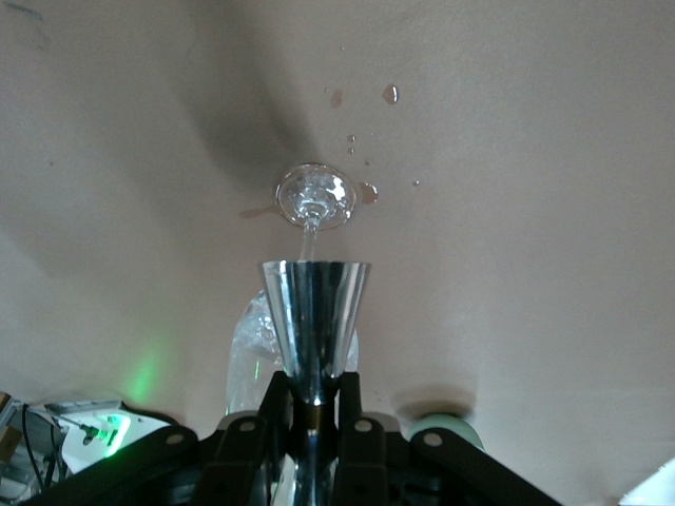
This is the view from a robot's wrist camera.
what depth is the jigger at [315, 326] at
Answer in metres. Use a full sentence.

The camera is separated from the jigger at [315, 326] by 0.142 m.

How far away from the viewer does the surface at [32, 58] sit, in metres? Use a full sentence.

Looking through the camera, the surface at [32, 58] is about 0.266 m away.

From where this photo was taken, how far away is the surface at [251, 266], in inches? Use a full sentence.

The surface at [251, 266] appears at a camera distance of 16.4 in.

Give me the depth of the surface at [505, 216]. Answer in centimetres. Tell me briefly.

The surface at [505, 216] sits 34.8 cm from the camera.

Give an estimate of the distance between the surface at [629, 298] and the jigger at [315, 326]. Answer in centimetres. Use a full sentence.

The actual distance between the surface at [629, 298] and the jigger at [315, 326] is close to 42.1 cm.

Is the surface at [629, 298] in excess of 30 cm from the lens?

Yes.

